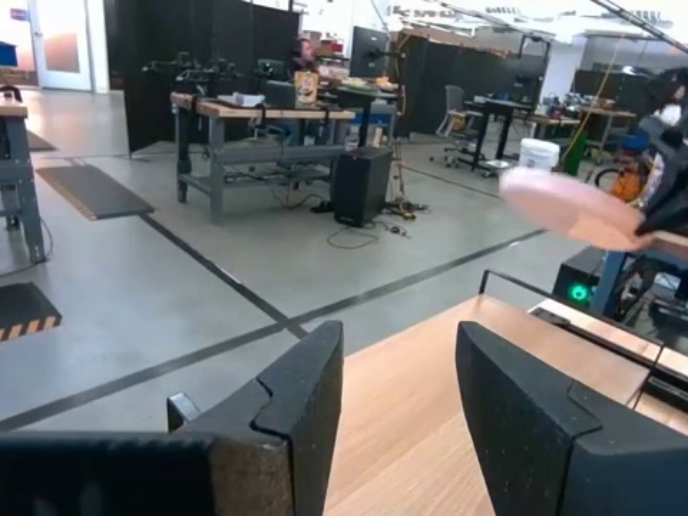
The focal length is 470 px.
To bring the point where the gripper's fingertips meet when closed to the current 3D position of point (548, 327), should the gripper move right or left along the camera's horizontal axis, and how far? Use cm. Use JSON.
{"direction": "right", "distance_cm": 21.5}

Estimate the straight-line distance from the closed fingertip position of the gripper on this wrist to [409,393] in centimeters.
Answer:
29.1

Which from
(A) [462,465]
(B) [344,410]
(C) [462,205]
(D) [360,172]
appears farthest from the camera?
(C) [462,205]

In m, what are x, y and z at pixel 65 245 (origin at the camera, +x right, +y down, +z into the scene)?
(-1.693, -0.074, 2.882)

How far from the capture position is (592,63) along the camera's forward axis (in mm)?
5206

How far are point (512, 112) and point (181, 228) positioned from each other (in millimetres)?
4270

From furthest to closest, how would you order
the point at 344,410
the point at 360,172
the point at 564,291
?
the point at 360,172
the point at 564,291
the point at 344,410

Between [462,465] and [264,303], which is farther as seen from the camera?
[264,303]

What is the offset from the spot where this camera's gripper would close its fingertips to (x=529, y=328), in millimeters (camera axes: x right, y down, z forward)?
(191, 59, 395)

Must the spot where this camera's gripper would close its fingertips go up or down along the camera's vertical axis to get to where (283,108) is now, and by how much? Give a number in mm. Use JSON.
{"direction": "up", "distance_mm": 1130}

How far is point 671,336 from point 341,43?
4542mm

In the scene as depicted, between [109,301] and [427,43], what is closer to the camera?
[109,301]

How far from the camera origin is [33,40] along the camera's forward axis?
18.796 feet

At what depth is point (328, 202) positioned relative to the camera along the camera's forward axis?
421.0 centimetres

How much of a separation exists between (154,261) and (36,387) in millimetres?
1181

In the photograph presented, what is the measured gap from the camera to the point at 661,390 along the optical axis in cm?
65.3

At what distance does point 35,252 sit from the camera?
265.6 cm

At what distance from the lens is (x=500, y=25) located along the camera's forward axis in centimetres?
531.2

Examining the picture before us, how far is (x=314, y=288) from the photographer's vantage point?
274.4cm

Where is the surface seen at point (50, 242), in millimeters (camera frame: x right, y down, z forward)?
(-1788, -92, 2897)

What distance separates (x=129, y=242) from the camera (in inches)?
119.68

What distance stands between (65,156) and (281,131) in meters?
2.385

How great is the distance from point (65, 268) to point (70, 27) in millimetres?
4714

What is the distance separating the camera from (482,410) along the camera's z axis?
86 millimetres

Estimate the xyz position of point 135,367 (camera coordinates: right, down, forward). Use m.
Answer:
(-0.852, 0.450, 1.928)

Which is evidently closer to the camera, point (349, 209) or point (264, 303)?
point (264, 303)

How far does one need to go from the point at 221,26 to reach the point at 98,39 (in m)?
2.905
